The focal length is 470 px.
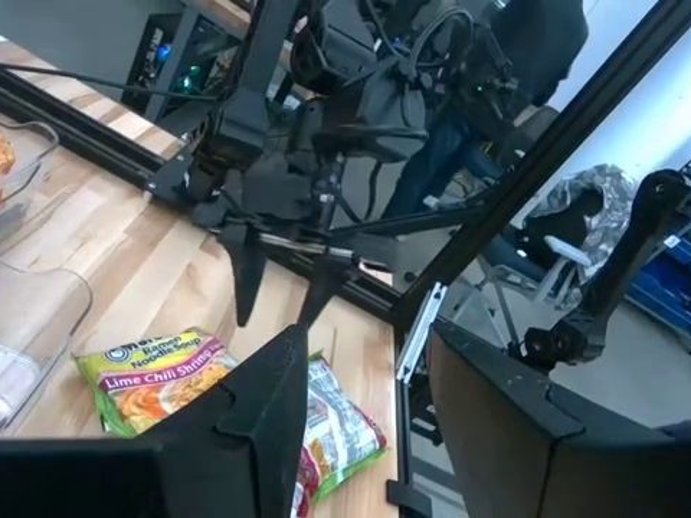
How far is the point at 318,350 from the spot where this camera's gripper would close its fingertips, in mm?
515

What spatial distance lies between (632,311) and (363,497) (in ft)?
17.667

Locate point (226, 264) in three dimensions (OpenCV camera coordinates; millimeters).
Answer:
(-163, 7, 637)

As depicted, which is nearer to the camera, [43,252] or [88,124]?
[43,252]

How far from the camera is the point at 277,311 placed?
2.047ft

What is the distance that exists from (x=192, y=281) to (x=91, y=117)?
0.346 m

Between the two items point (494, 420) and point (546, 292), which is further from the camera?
point (546, 292)

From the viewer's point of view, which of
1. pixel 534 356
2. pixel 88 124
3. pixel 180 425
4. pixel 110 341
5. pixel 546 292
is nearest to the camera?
pixel 180 425

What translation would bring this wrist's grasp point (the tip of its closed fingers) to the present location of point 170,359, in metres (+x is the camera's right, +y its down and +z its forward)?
(-0.169, 0.072, 0.316)

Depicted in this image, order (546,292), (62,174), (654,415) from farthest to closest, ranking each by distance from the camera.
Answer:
1. (654,415)
2. (546,292)
3. (62,174)

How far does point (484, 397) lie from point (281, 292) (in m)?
0.593

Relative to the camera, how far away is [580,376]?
3.111 meters

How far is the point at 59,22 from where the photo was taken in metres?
2.680

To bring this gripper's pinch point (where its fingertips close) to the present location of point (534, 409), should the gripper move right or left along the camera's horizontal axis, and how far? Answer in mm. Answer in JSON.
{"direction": "right", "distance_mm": 20}

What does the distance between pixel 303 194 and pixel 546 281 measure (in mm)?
2274

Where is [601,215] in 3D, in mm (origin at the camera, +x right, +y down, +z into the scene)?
(1323, -228, 2445)

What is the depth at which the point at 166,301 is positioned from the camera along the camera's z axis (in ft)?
1.737

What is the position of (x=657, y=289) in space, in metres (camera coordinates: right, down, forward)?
(3.199, 0.318, 4.841)

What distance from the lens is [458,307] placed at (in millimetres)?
2698

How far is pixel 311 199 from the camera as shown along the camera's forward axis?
14.16 inches

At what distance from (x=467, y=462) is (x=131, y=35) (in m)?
3.684

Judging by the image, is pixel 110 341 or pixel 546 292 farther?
pixel 546 292

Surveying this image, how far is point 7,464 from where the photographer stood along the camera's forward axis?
3.4cm

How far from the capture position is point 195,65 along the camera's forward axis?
216.6cm

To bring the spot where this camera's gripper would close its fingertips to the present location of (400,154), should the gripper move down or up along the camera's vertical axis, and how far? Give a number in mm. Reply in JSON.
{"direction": "up", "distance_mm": 100}

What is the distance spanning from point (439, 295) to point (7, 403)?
0.537 metres

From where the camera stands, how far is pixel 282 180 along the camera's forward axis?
0.358 m
